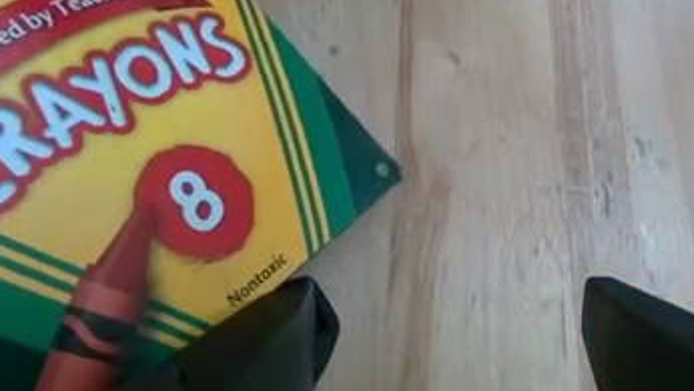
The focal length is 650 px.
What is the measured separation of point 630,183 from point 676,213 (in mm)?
18

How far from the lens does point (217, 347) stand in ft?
0.260

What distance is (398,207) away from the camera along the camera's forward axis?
0.428 ft

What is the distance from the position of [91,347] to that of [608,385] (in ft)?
0.240

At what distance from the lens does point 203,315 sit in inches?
3.74

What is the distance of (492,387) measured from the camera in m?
0.125

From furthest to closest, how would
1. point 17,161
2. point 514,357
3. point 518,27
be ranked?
point 518,27
point 514,357
point 17,161

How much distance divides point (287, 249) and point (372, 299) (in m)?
0.024

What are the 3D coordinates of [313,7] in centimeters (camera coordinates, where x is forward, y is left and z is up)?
(13.9, 0.7, 4.0)

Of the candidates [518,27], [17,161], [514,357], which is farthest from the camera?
[518,27]

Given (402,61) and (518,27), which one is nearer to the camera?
(402,61)

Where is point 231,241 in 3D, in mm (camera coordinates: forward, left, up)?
(100, 17, -7)

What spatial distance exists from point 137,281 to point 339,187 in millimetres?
39

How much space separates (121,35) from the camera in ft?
0.329

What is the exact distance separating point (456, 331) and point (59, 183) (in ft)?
0.248

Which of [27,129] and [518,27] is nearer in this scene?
[27,129]

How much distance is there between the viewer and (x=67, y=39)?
9.6 cm

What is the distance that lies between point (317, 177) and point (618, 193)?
0.091m

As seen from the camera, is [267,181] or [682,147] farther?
[682,147]

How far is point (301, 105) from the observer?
11.5 centimetres

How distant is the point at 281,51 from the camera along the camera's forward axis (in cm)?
11.6

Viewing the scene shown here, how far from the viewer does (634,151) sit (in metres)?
0.172

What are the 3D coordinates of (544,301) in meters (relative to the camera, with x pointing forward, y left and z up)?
(0.139, -0.043, -0.023)
